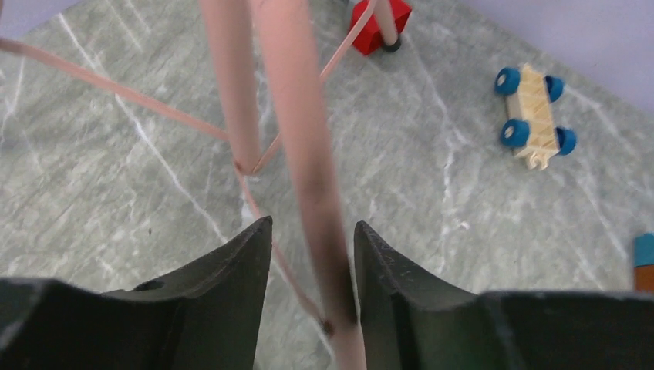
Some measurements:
Point column 456, row 232 is at a depth of 0.289 m.
The camera is separated from point column 608, row 223 by 0.315 m.
Between point column 130, row 99 and point column 462, row 85, the one closer to the camera is point column 130, row 99.
The distance from the camera to point column 490, row 272 comes out to 0.279 m.
